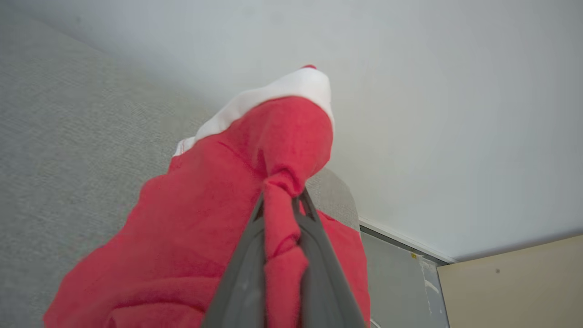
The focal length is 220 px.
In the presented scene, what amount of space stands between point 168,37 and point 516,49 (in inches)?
20.76

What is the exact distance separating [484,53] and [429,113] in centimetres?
11.1

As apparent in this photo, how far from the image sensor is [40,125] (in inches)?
6.80

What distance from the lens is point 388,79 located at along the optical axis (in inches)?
14.22

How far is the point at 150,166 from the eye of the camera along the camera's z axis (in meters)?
0.204

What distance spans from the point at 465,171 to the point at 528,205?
0.214 metres

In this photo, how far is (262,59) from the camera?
1.211 ft

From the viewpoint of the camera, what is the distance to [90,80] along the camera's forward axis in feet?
0.721

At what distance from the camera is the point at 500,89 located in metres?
0.339

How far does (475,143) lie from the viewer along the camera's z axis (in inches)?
16.46

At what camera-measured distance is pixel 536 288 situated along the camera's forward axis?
550 millimetres

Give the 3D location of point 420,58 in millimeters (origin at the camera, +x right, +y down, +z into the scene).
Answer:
(195, -183, 330)

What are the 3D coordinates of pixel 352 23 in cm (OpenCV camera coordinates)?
(8.7, -22.2, 31.2)

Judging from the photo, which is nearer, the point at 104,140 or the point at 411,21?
the point at 104,140

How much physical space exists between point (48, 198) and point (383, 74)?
0.424 metres

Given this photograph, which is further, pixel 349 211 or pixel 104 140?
pixel 349 211

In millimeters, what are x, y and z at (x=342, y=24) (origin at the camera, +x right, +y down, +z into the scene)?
(73, -223, 316)

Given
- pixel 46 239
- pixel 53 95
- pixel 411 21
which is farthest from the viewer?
pixel 411 21

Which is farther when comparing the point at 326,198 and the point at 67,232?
the point at 326,198

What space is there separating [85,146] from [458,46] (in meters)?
0.462

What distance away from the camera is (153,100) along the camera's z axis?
24.7cm

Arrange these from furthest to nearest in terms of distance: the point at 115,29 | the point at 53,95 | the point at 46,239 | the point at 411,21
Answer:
1. the point at 115,29
2. the point at 411,21
3. the point at 53,95
4. the point at 46,239

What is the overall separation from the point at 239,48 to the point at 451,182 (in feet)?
1.706
